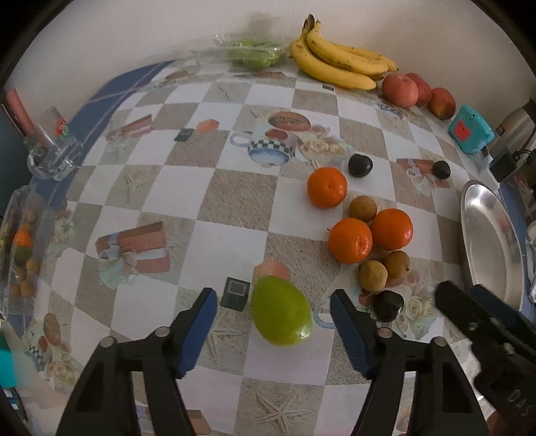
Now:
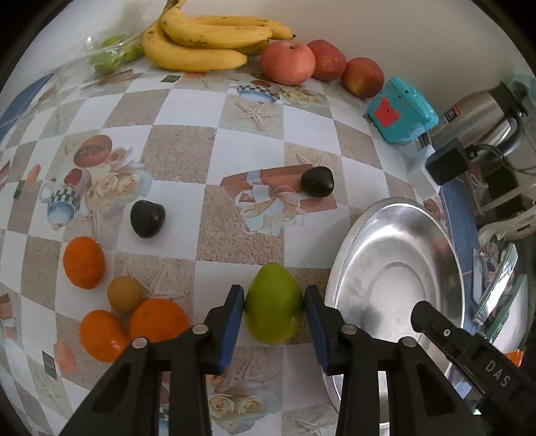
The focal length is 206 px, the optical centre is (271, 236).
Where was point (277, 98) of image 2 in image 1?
[402, 116]
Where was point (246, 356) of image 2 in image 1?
[427, 266]
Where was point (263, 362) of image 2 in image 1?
[435, 271]
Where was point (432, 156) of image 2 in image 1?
[492, 161]
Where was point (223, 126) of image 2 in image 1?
[384, 128]
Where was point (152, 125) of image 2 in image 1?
[338, 116]
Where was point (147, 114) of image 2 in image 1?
[329, 108]
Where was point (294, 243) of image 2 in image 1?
[437, 202]
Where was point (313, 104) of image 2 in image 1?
[420, 122]
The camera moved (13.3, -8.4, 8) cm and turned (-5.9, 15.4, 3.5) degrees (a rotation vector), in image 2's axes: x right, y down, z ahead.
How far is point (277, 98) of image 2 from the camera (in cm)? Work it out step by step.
Same point in image 1: (402, 116)
Lens distortion: too large to triangulate
Estimated depth ~ 20.9 cm
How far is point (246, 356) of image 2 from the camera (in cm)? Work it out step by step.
Same point in image 1: (427, 266)
Lens distortion: too large to triangulate
Estimated depth ~ 13.1 cm
